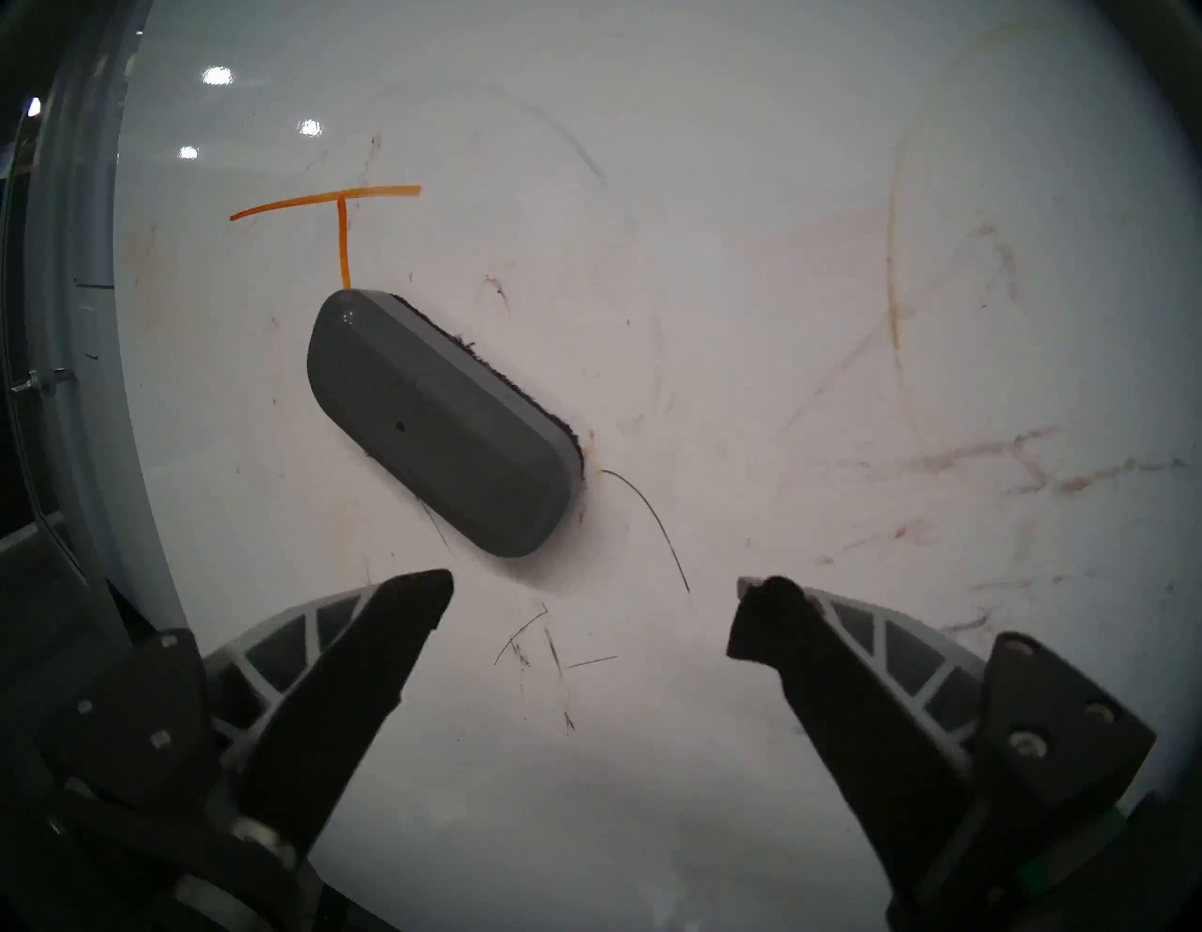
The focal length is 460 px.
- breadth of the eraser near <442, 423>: 5.8 centimeters
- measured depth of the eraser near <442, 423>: 16.2 centimeters
